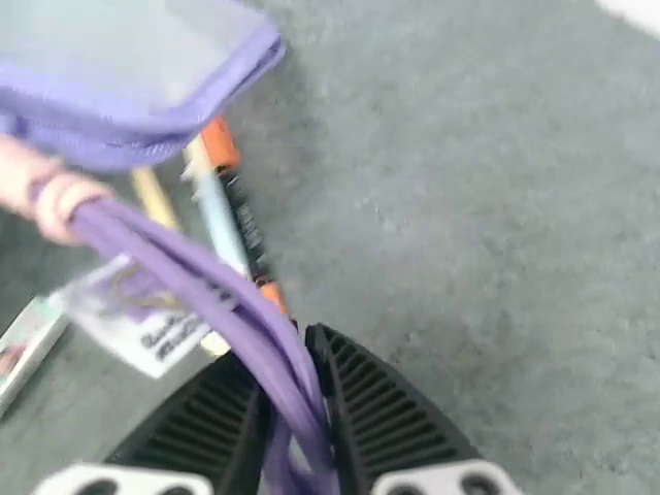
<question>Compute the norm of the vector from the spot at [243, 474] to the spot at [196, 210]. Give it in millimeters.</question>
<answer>200 mm.</answer>
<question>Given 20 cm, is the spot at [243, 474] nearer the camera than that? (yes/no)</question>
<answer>Yes.</answer>
